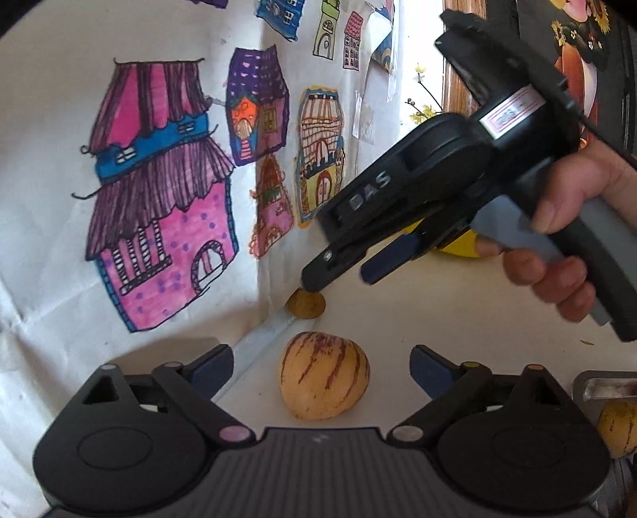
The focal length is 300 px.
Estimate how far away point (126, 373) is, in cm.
9.7
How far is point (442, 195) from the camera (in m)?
0.125
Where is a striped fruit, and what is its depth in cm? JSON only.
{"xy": [323, 371], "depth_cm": 14.3}
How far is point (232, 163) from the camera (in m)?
0.129
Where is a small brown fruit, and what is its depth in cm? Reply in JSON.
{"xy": [303, 305], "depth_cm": 22.6}
